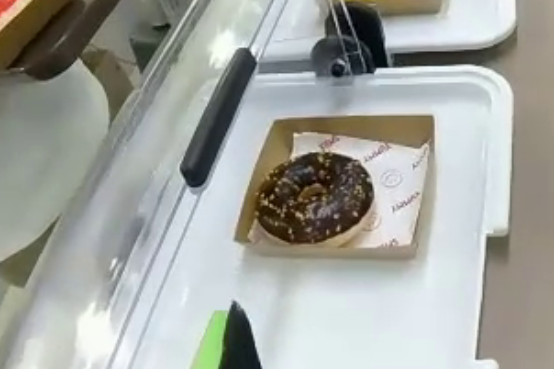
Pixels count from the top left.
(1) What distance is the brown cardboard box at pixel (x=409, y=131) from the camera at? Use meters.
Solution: 0.553 m.
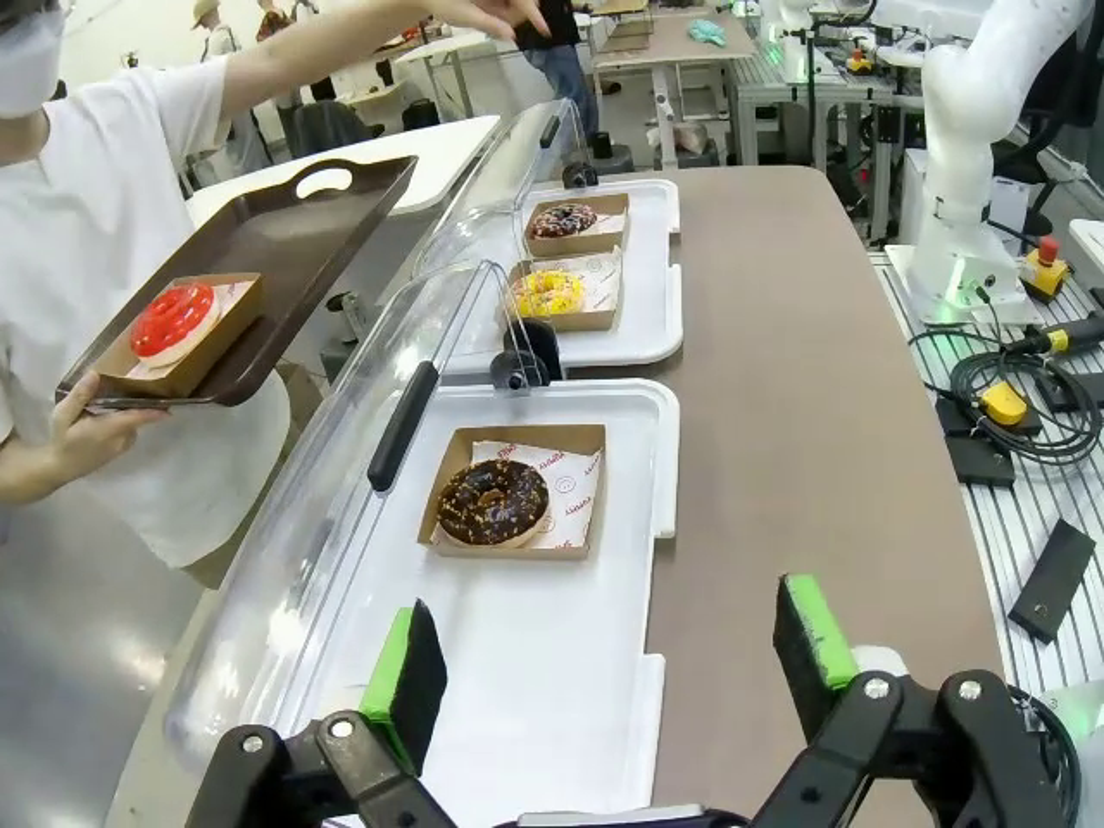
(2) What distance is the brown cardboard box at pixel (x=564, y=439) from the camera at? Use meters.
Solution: 0.558 m.
